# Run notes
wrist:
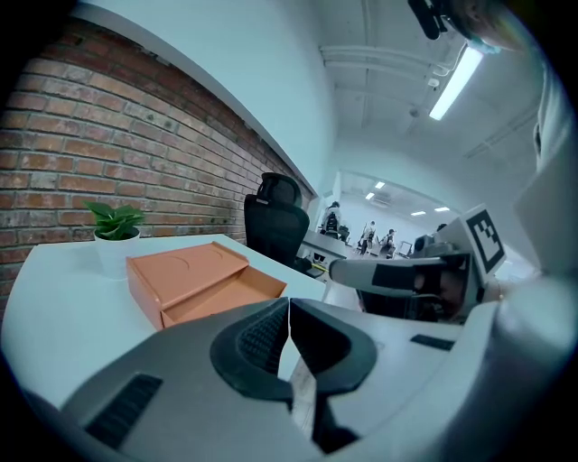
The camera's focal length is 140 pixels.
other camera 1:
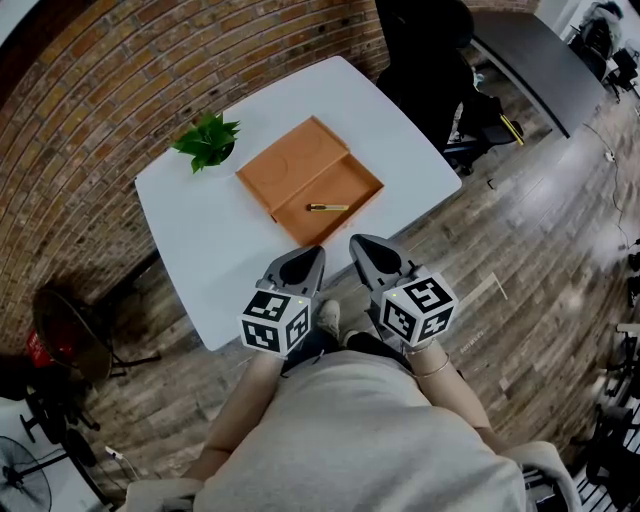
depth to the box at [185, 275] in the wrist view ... 21 cm
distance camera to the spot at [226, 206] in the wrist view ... 87 cm
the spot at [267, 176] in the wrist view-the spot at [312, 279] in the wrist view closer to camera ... the spot at [312, 279] in the wrist view
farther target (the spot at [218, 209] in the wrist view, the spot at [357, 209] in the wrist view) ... the spot at [357, 209] in the wrist view
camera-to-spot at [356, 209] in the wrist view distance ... 459 cm
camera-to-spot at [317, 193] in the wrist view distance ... 248 cm
